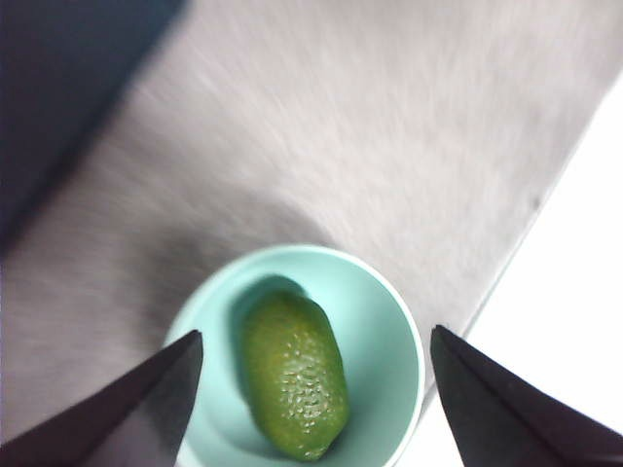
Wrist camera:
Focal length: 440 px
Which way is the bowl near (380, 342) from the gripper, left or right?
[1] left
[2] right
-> [2] right
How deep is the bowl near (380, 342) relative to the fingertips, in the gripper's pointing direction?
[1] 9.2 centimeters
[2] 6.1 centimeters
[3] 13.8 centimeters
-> [1] 9.2 centimeters
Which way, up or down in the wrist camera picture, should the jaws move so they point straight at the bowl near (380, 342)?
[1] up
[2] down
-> [2] down
